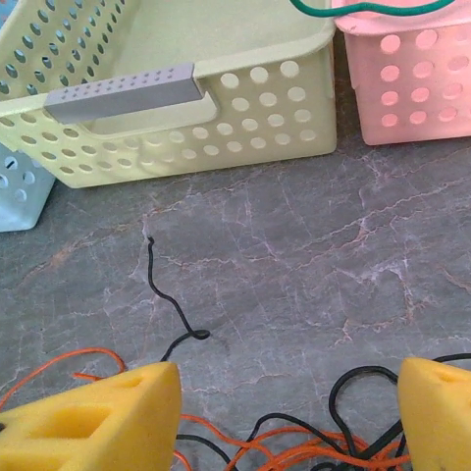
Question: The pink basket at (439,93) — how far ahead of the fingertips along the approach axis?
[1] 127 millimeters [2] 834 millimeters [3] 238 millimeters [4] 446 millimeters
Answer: [1]

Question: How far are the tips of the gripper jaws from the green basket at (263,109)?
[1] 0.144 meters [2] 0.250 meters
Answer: [1]

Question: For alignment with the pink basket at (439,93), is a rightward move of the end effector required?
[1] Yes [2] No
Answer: [1]

